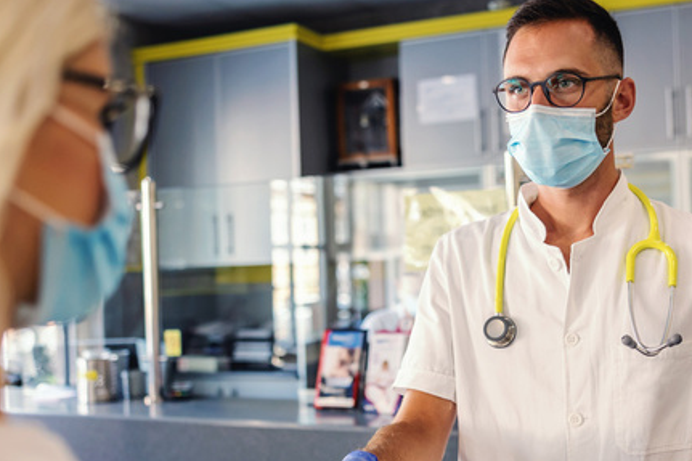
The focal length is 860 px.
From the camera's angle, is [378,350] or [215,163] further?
[215,163]

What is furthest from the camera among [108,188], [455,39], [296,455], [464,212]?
[455,39]

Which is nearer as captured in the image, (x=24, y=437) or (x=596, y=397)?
(x=24, y=437)

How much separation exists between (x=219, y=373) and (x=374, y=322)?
72 centimetres

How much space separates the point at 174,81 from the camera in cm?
526

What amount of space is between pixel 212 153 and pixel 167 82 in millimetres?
528

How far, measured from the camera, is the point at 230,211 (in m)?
3.66

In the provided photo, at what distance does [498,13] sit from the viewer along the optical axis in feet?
14.4

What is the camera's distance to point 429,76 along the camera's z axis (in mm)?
4641

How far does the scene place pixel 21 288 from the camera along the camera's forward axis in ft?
1.88

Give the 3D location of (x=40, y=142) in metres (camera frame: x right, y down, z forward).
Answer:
(-0.19, -0.05, 0.55)

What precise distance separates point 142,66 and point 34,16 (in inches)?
197

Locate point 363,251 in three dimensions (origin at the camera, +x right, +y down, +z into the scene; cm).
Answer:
(8, 9, 387)

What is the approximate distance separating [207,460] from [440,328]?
1.53 metres

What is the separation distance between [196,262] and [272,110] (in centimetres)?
151

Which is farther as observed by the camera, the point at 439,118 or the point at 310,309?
the point at 439,118

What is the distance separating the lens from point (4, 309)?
0.55 meters

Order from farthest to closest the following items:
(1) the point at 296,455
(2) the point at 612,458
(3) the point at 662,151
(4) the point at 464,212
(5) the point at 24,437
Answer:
(3) the point at 662,151
(4) the point at 464,212
(1) the point at 296,455
(2) the point at 612,458
(5) the point at 24,437

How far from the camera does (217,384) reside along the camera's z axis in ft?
11.7

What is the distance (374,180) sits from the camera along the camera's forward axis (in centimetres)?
390

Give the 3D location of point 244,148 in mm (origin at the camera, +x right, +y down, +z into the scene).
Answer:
(-577, -468, 5013)

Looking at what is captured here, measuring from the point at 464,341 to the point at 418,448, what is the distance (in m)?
0.20

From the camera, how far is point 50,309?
2.04 feet
